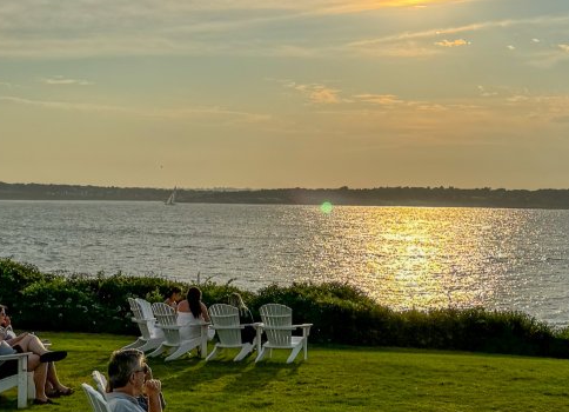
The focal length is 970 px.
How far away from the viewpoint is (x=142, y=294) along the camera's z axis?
851 inches

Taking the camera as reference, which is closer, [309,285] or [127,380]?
[127,380]

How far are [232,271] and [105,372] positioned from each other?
50139 millimetres

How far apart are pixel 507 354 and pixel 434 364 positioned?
485 centimetres

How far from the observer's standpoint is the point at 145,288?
21837 mm

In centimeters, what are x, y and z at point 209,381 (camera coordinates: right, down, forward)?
(-103, 246, 1363)

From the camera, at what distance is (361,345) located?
20.5m

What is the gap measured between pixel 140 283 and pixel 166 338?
20.8 feet

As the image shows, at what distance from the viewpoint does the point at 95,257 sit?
2775 inches

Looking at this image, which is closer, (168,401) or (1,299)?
(168,401)

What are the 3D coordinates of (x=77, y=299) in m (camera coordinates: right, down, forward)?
(-4.41, 2.01, 21.17)

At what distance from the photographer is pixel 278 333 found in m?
15.9

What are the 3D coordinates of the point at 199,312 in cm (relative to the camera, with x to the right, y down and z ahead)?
(-137, 173, 1589)

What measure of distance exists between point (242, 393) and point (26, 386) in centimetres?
273

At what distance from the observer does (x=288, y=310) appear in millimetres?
16136

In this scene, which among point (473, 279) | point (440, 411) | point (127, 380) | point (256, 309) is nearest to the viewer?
point (127, 380)

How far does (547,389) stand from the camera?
1355cm

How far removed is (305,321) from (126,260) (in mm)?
49403

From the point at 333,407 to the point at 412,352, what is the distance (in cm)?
785

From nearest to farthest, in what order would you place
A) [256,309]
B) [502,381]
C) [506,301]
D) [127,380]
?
1. [127,380]
2. [502,381]
3. [256,309]
4. [506,301]

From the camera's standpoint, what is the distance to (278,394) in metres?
12.6

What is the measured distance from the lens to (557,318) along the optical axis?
41.5 meters

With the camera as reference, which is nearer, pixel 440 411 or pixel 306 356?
pixel 440 411
